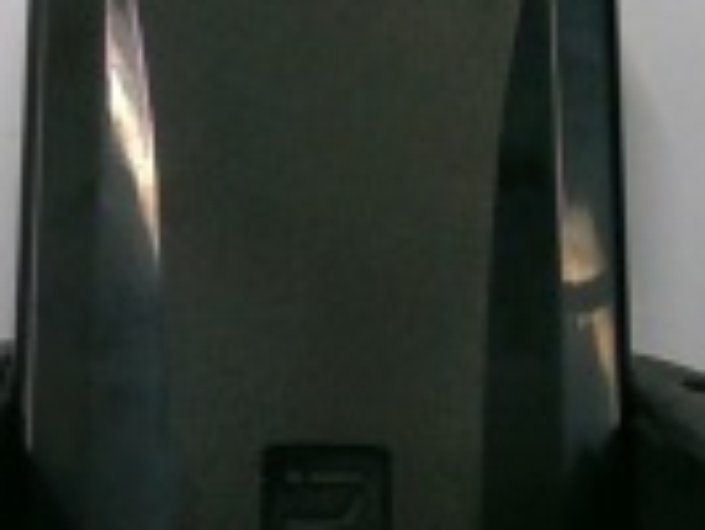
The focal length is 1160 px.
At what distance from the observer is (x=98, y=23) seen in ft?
0.27

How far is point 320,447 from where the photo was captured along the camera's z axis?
7.6cm

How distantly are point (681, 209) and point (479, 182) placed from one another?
58 mm

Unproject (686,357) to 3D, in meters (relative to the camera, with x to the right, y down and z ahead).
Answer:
(0.035, 0.010, 0.131)

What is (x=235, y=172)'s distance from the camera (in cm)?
8.0

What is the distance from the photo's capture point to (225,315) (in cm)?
7.8

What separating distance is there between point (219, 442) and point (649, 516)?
0.03 metres

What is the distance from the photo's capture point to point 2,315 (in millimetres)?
116

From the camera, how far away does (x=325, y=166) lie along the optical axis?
81 mm

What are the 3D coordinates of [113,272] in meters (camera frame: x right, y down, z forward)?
(-0.017, 0.001, 0.078)

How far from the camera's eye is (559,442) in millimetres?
80

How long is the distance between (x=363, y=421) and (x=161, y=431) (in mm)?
13

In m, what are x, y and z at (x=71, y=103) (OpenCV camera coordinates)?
(-0.020, -0.012, 0.081)

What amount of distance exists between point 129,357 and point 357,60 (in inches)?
1.04

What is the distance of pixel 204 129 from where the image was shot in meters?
0.08

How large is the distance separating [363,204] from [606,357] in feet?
0.07

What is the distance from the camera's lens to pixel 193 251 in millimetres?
79
